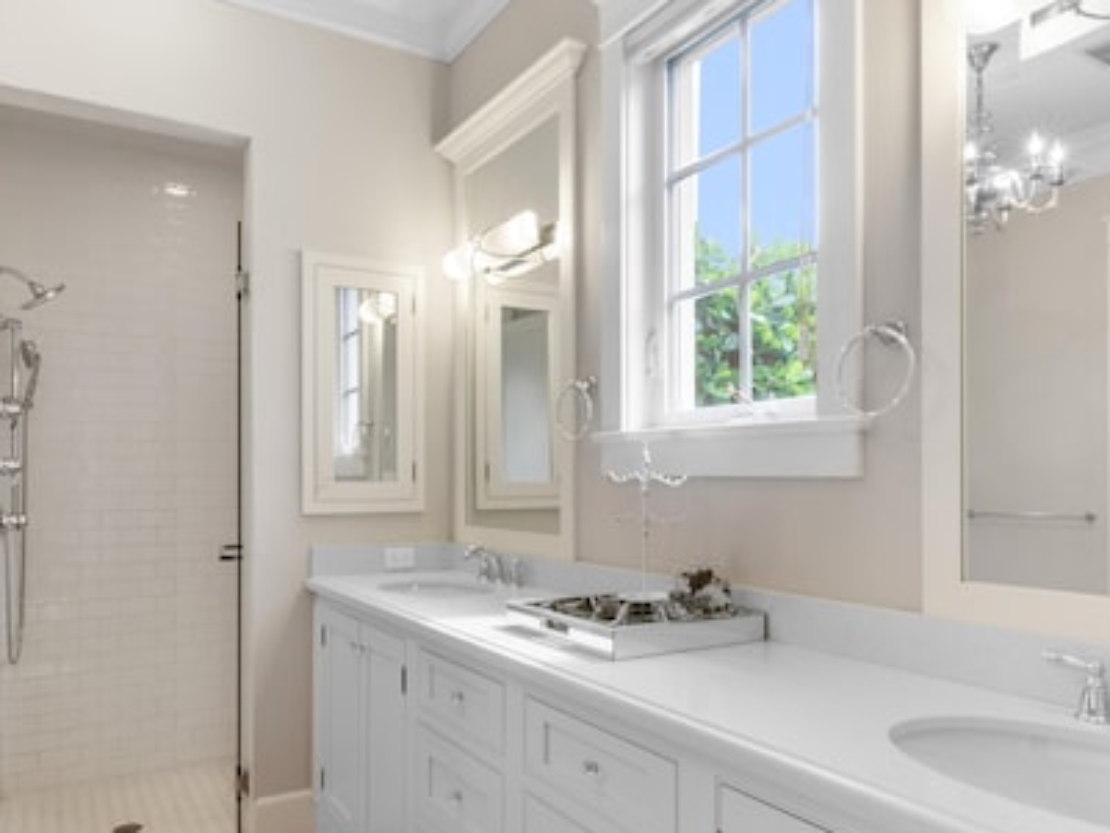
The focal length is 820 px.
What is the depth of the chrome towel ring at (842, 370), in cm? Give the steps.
Edges: (874, 323), (874, 420)
Actual size ≈ 18.1 cm
Size in the image = 420 - 323 = 97 px
Distance = focal length * actual size / size in the image = 820 * 18.1 / 97 = 153.0 cm
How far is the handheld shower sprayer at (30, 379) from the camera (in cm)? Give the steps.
Edges: (29, 339), (29, 409)
Actual size ≈ 26.8 cm
Size in the image = 409 - 339 = 70 px
Distance = focal length * actual size / size in the image = 820 * 26.8 / 70 = 313.9 cm
